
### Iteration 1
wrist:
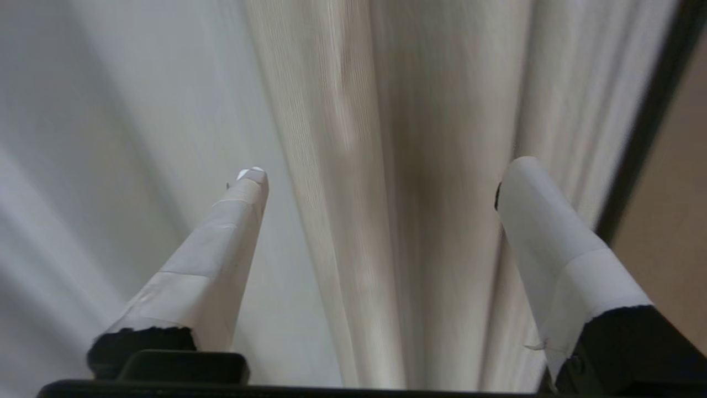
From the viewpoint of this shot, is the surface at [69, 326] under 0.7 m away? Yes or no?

yes

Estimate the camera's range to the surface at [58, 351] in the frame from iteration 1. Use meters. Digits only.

0.407


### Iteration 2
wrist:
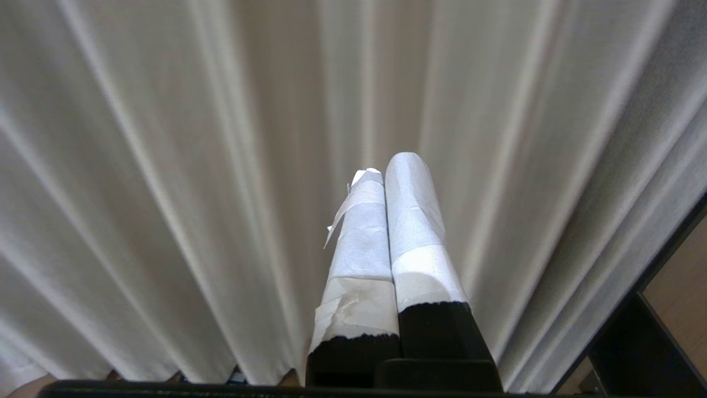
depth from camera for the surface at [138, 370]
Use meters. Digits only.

1.108

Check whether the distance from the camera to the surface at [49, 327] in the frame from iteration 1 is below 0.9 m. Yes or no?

yes

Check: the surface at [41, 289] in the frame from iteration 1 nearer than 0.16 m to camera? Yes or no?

no

